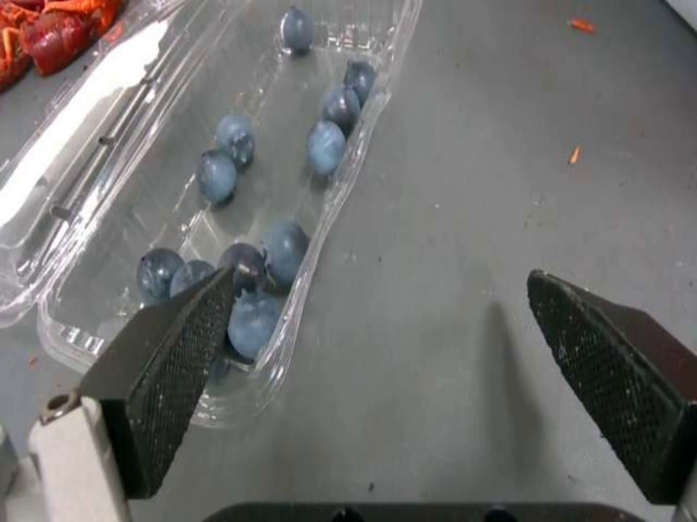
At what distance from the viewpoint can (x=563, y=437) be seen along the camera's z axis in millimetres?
114

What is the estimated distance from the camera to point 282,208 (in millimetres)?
173

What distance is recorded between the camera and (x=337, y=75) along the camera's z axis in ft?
0.70

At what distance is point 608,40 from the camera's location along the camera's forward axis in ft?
0.65

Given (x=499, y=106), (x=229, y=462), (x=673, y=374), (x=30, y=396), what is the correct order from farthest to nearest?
(x=499, y=106), (x=30, y=396), (x=229, y=462), (x=673, y=374)

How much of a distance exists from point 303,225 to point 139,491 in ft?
0.36

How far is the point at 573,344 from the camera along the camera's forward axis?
9.7 cm

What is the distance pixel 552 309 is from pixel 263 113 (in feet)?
0.56

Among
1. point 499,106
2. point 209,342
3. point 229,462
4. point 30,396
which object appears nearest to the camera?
point 209,342

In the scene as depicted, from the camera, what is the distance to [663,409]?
69 millimetres

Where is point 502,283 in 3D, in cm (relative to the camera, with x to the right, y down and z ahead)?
(6.1, 0.6, 14.0)

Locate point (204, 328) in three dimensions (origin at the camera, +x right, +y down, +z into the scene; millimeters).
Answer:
(-40, 13, 97)

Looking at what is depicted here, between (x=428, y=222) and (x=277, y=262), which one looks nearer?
(x=277, y=262)

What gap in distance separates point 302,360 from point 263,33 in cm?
19.0

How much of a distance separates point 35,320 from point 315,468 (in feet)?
0.47

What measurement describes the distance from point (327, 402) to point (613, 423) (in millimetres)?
84

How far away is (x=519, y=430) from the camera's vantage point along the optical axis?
0.12m

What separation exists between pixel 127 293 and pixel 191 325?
94mm

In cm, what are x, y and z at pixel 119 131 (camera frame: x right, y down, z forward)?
(-11.7, -5.1, 17.7)

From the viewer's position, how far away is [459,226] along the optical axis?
0.15m

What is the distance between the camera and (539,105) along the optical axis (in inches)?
7.14

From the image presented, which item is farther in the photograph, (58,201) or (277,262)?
(58,201)

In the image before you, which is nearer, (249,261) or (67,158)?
(249,261)
